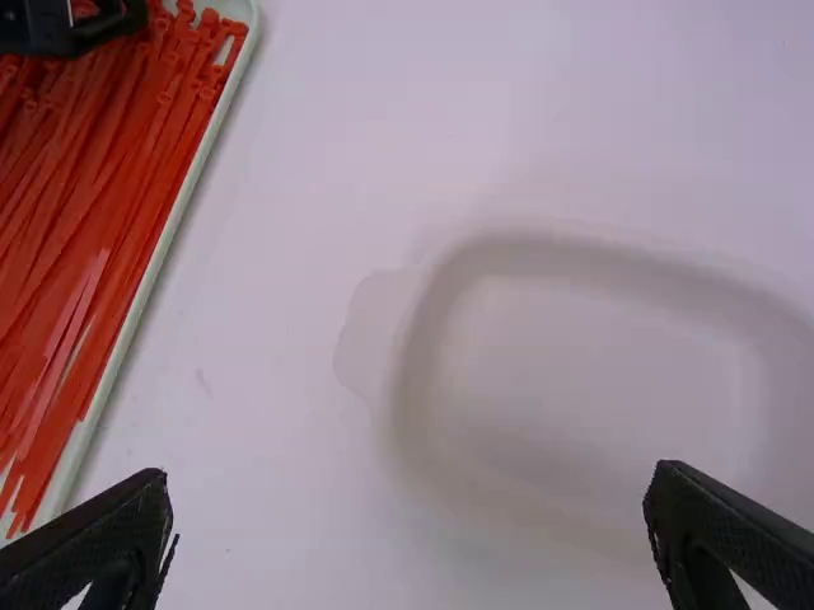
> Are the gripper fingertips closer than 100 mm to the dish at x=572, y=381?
no
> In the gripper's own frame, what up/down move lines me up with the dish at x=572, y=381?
down: 69 mm
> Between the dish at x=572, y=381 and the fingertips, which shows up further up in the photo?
the dish at x=572, y=381
